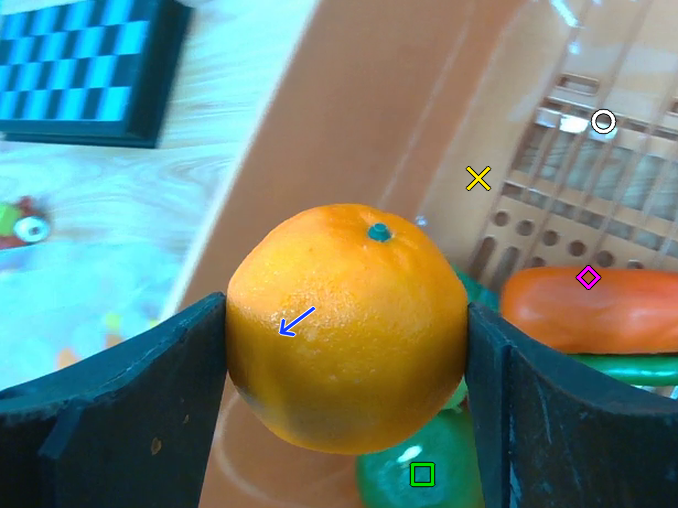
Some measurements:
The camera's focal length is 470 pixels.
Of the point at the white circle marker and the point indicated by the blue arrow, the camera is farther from the point at the white circle marker.
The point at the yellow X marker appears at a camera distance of 29.8 centimetres.
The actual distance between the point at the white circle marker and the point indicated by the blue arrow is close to 24.4 centimetres.
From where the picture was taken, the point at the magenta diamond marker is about 22.8 centimetres away.
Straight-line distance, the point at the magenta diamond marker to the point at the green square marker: 12.7 centimetres.
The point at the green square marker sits 22.8 centimetres from the camera.
